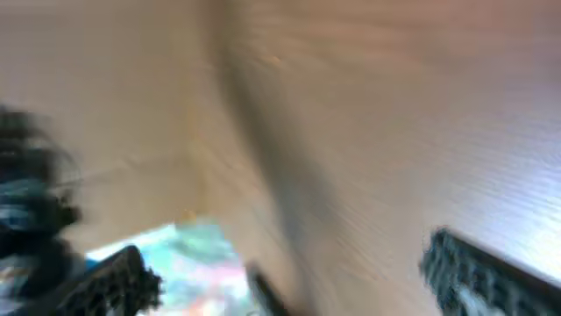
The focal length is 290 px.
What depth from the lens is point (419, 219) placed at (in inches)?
7.78

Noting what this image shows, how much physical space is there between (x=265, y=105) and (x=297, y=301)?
0.988ft

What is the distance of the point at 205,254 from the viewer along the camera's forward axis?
3.032 feet

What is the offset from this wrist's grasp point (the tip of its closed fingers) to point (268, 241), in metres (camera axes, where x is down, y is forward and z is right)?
(0.116, 0.411, -0.016)

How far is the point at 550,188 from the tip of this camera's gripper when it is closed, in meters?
0.129

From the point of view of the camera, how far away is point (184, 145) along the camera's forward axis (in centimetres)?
77.0

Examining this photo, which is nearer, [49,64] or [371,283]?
[371,283]

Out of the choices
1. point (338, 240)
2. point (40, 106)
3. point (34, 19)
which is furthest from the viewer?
point (40, 106)

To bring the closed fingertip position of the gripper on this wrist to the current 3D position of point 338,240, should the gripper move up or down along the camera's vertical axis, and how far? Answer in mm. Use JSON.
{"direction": "down", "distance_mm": 53}

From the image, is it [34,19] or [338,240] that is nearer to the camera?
[338,240]

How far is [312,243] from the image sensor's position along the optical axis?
0.354m

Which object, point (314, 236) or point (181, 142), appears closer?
point (314, 236)

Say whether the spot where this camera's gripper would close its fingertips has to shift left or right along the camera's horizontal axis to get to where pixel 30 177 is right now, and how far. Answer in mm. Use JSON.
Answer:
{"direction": "left", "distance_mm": 253}

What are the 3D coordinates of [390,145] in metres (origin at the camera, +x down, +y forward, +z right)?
(-0.008, 0.208, 0.082)

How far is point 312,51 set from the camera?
0.269 metres

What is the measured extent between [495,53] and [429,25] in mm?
41

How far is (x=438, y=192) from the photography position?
0.180 meters

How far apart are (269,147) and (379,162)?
0.213 metres

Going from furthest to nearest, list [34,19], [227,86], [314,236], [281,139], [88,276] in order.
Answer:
[34,19], [227,86], [281,139], [314,236], [88,276]

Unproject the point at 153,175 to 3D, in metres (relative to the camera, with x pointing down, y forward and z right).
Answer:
(0.049, 0.758, -0.331)

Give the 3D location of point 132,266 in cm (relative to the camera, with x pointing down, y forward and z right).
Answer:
(3.5, 9.1, -4.7)

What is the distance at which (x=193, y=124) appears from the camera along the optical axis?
0.763 meters

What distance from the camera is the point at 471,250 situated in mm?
71

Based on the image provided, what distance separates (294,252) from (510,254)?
0.294m

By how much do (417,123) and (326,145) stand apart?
0.108 meters

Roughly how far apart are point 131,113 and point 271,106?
46.9cm

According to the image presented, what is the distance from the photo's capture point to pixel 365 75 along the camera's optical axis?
0.709 feet
